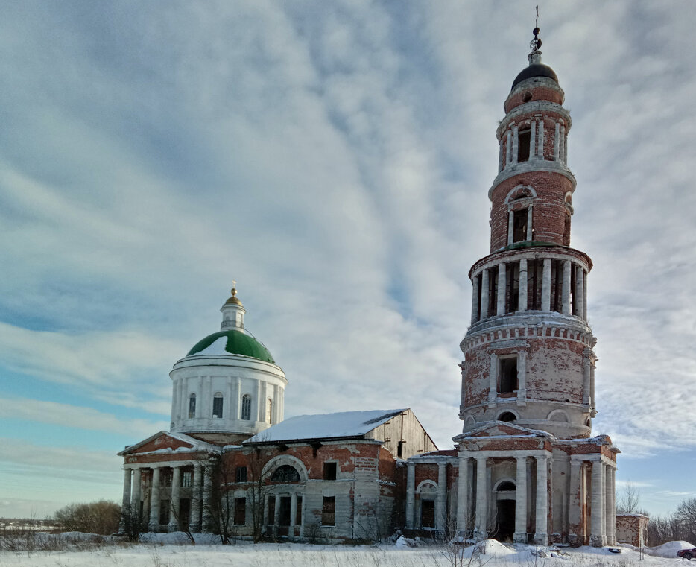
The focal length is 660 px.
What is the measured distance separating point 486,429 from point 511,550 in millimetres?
7266

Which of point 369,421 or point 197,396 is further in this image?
point 197,396

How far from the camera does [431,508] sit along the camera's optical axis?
3454 centimetres

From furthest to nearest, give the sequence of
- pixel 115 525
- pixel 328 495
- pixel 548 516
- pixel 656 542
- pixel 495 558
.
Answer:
pixel 656 542
pixel 115 525
pixel 328 495
pixel 548 516
pixel 495 558

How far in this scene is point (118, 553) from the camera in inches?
906

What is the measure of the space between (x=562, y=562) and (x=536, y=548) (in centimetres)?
307

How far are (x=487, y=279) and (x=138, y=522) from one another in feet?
72.8

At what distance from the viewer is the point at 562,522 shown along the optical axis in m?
30.2

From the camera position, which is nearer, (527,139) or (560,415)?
(560,415)

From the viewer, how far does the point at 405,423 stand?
39398 millimetres

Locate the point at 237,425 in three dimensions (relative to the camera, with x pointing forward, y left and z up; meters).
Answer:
(46.56, 7.82, -10.01)

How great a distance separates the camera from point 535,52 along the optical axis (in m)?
40.7

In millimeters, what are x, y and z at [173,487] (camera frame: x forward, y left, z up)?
(41336, 10951, -12804)

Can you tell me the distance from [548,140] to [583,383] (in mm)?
13912

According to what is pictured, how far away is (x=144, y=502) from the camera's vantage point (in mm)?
43764

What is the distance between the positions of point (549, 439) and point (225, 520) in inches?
670

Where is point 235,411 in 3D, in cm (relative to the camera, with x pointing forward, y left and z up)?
(4685, 797, -912)

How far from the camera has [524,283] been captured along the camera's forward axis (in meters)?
34.4

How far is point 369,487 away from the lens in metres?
34.3

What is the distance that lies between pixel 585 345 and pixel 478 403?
6247 millimetres

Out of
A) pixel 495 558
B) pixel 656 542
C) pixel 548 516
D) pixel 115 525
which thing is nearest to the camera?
pixel 495 558

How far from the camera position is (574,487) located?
30316 mm
